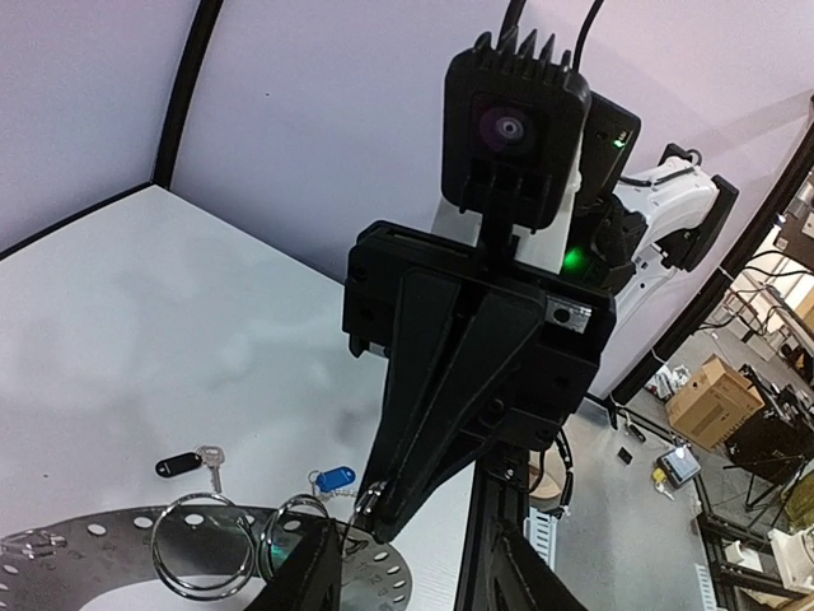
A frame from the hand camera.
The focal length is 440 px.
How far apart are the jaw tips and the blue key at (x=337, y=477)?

37.8 centimetres.

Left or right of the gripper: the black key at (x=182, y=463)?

Left.

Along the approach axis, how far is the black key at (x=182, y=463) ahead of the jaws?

21.2 centimetres.

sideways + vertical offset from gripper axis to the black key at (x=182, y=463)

Left by 21.2 centimetres and down by 20.0 centimetres.

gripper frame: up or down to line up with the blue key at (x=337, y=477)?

Down.

